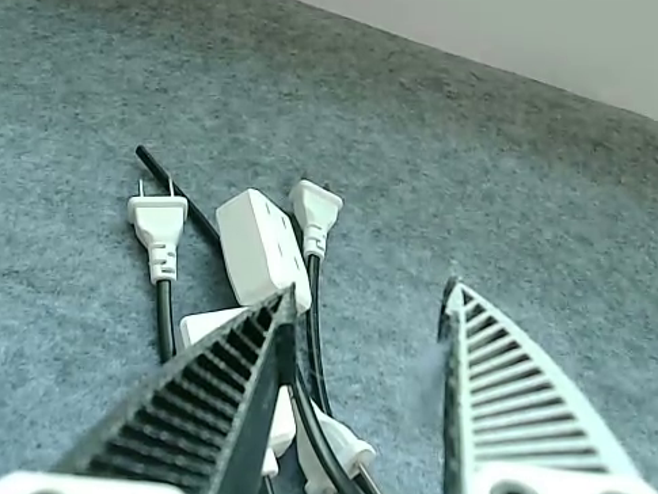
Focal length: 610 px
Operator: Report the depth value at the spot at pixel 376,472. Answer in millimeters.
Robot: about 204 mm
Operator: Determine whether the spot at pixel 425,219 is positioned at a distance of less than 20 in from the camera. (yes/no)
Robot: yes
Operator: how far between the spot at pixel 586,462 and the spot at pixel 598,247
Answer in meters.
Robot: about 0.263 m
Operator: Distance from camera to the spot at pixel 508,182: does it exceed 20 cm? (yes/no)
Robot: yes
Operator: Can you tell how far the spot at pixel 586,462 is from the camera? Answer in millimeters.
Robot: about 84 mm
